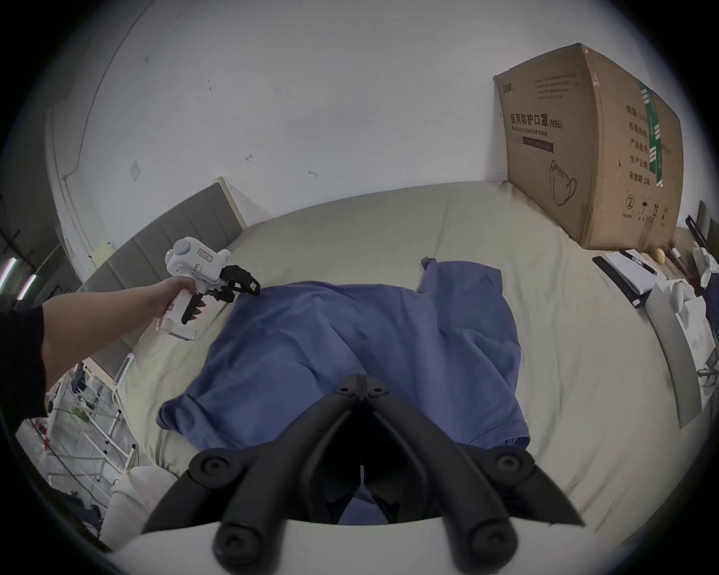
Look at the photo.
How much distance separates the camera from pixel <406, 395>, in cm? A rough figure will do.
22 cm
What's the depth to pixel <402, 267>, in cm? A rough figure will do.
43 cm
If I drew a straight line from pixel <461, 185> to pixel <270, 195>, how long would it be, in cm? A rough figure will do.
98 cm
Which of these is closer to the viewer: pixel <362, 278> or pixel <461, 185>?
pixel <362, 278>
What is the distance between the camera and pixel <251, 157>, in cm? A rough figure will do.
92 cm
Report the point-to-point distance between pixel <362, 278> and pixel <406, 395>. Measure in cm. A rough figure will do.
26 cm
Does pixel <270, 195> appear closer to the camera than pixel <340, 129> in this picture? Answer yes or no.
no
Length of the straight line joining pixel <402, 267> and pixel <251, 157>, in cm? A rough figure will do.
106 cm
